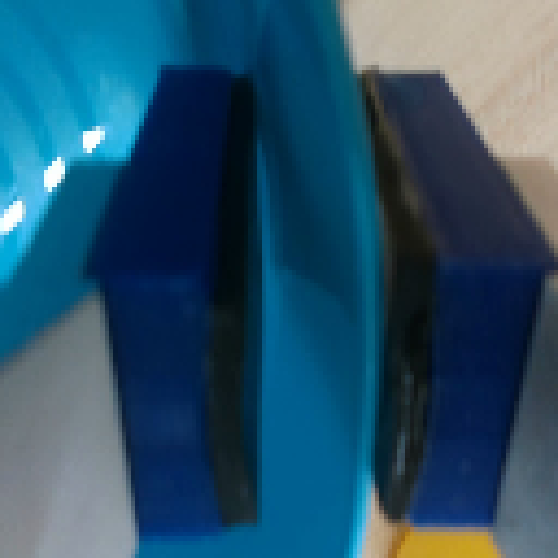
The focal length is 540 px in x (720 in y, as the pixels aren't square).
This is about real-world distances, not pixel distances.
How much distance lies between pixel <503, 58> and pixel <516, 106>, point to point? 0.010 m
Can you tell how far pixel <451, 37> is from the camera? 0.103 m
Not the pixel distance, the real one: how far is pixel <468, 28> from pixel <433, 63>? 0.008 m
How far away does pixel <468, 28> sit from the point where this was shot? 0.103 m
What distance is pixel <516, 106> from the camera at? 0.113 m
